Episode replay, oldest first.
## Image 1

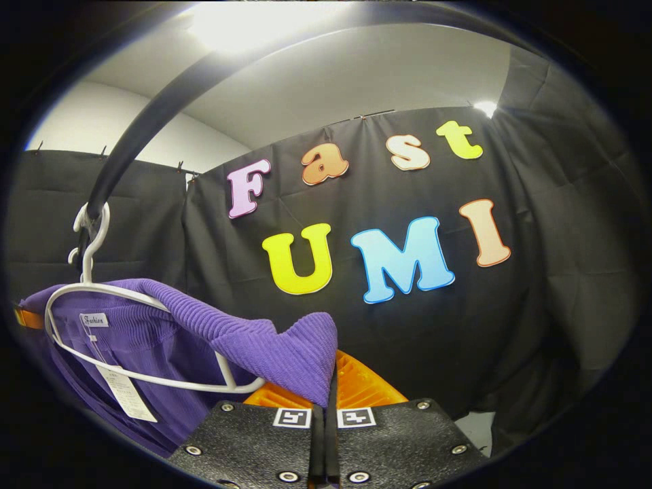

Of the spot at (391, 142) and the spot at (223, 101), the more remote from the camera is the spot at (223, 101).
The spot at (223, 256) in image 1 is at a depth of 105 cm.
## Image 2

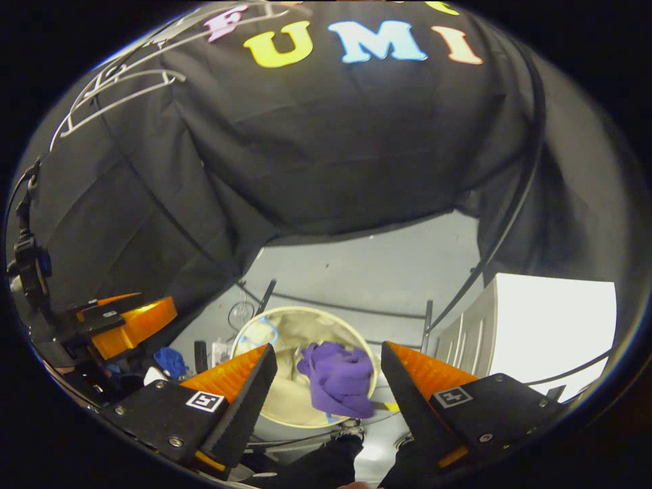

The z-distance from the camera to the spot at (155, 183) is 62 cm.
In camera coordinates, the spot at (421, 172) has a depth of 79 cm.
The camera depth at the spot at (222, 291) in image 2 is 102 cm.
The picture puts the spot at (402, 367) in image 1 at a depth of 66 cm.
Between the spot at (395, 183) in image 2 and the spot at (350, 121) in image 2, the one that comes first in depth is the spot at (350, 121) in image 2.
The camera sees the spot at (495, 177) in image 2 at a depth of 68 cm.
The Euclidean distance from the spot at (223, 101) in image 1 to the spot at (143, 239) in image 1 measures 195 cm.
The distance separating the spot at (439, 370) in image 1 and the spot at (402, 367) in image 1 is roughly 15 cm.
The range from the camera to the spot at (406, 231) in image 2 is 91 cm.
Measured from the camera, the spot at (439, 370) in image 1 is 61 cm away.
